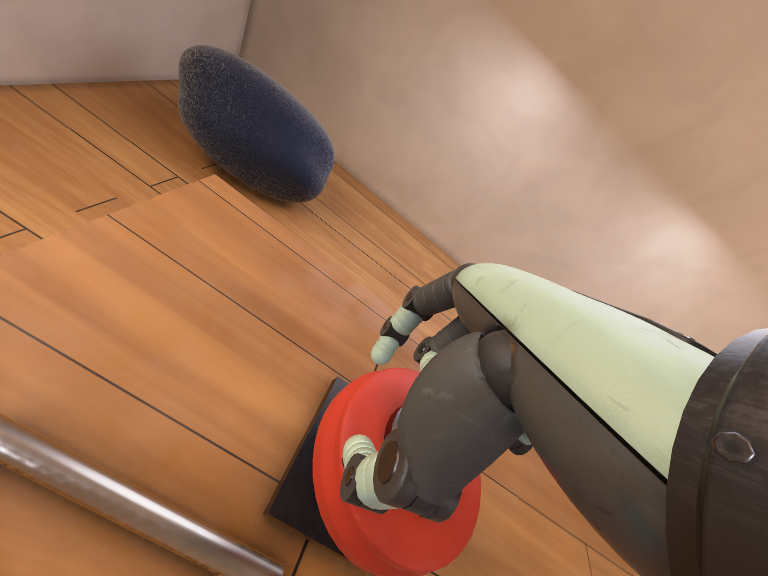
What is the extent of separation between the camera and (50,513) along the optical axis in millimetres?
148

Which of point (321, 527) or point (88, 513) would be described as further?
point (321, 527)

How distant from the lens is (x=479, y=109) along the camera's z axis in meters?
1.622

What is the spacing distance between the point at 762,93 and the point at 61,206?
281.1cm

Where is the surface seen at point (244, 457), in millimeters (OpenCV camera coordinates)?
(-101, 122, 206)

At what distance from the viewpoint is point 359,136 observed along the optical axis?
1.901m

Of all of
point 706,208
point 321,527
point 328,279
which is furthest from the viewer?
point 706,208

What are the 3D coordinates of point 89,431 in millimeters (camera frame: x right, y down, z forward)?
(-177, 86, 172)

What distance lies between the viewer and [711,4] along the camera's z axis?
1.182 m

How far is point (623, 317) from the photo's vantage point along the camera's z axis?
0.061 meters

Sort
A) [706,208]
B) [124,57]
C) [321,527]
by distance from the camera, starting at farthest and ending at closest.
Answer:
[706,208], [124,57], [321,527]

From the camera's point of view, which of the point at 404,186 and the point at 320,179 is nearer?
the point at 320,179

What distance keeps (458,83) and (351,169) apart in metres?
0.846

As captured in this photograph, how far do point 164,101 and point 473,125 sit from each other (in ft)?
5.372

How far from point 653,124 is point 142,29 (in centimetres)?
246.5

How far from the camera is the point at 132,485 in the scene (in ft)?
0.532

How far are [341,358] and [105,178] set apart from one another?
130.4 cm

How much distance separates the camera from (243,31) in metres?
1.739

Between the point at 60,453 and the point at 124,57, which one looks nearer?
the point at 60,453

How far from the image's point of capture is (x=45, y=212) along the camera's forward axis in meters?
0.873

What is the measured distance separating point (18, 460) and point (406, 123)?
1996mm

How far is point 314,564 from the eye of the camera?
0.195m

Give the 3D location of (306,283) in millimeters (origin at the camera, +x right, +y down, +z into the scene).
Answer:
(-89, -5, 327)
